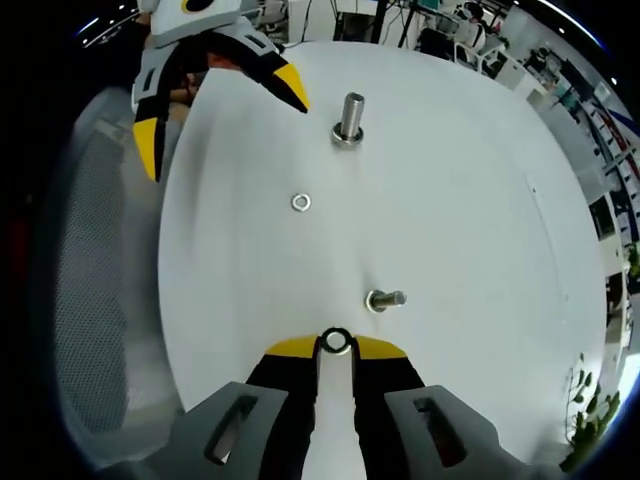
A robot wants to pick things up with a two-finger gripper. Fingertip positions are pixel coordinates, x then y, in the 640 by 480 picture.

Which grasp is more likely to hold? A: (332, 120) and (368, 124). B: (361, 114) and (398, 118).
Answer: A

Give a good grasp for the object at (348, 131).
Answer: [[329, 117], [370, 120]]

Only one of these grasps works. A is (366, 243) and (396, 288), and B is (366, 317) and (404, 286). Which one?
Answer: B

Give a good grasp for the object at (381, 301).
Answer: [[355, 320], [412, 281]]

